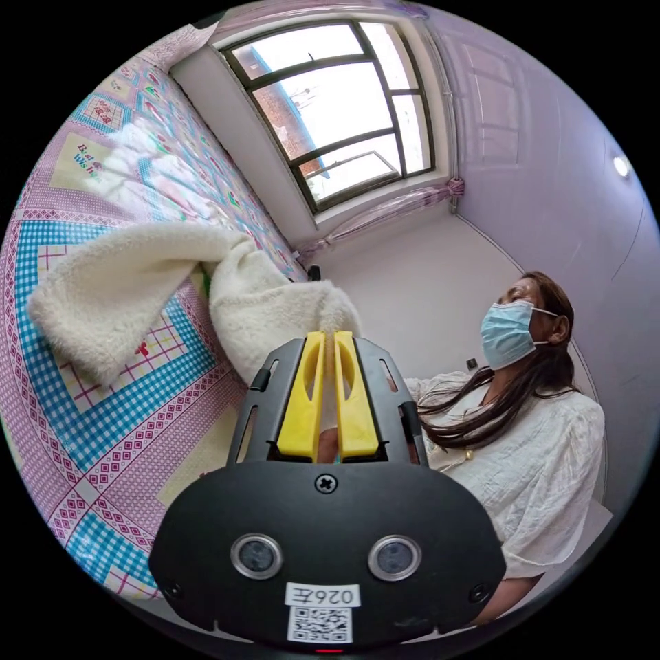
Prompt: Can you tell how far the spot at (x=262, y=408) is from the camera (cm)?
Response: Maybe 7.4 centimetres.

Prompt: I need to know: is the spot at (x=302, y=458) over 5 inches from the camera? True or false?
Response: False

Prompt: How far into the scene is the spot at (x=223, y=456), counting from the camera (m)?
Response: I'd say 0.205 metres.

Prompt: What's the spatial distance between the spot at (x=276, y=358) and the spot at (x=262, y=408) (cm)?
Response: Just about 3.0 centimetres.

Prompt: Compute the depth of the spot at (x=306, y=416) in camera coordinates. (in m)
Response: It's roughly 0.073 metres from the lens.

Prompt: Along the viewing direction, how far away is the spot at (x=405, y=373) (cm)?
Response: I'd estimate 155.4 centimetres.

